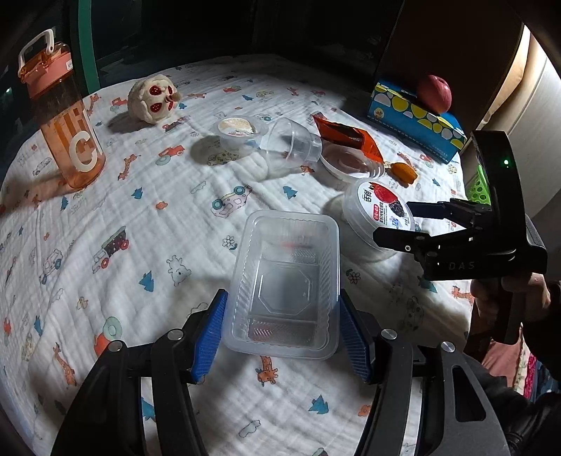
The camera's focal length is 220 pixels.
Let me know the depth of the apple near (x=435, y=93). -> roughly 26.1 cm
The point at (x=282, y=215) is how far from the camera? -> roughly 13.7 cm
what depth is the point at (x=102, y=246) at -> roughly 16.9 cm
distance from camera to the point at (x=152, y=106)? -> roughly 24.6 cm
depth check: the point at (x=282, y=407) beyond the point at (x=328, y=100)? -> no
